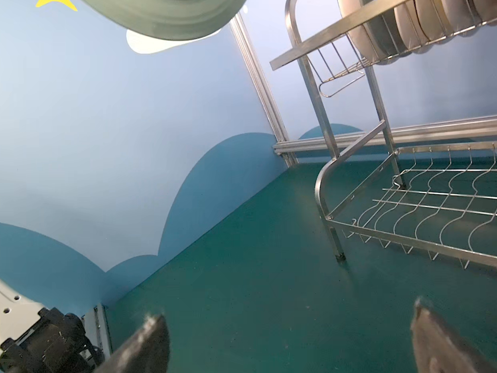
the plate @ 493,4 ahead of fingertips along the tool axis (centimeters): 19.0
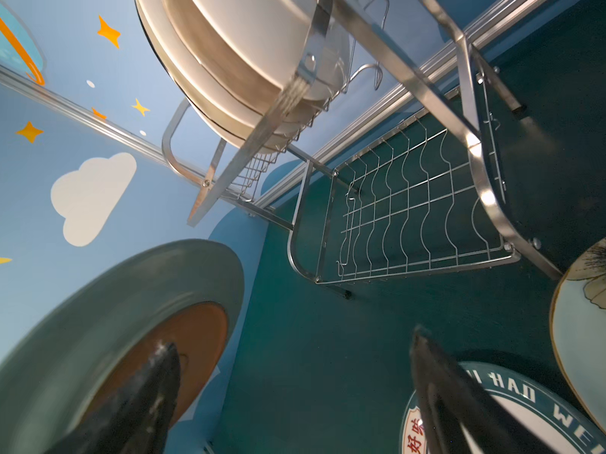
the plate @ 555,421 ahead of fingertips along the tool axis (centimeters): 6.2
